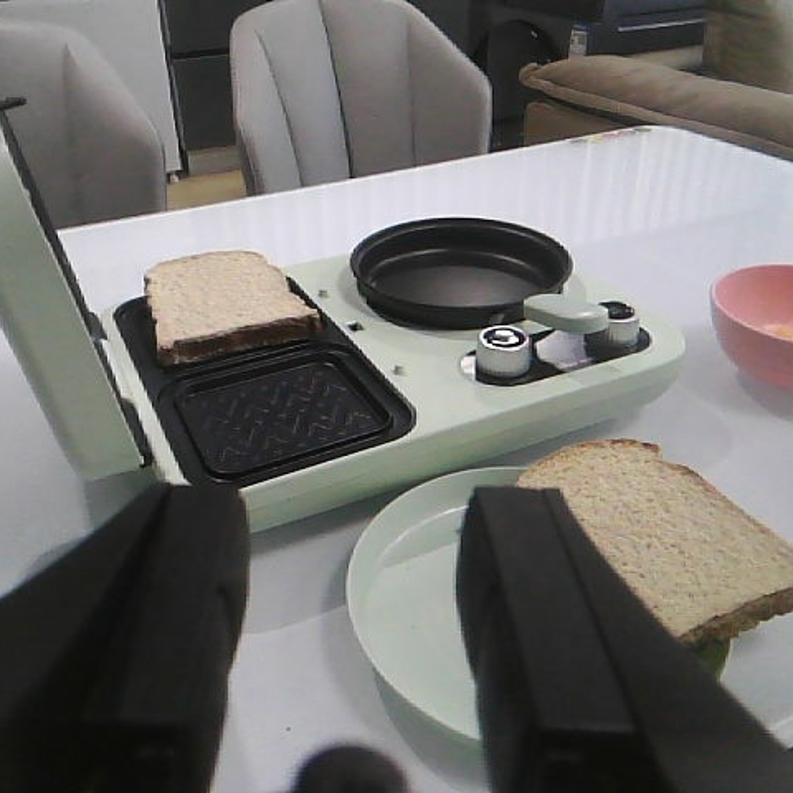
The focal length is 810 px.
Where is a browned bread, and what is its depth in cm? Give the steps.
Pixel: (706, 565)
Edge pixels: (554, 454), (769, 617)
Size in pixels = √((769 - 554)² + (617 - 454)²) = 270 px
Physical size ≈ 13.6 cm
Depth = focal length × physical size / size in pixels = 810 × 13.6 / 270 = 40.8 cm
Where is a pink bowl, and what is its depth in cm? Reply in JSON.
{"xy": [764, 301], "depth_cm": 62.0}
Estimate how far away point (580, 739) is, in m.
0.073
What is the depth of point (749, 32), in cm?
181.8
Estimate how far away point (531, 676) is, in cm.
7.9
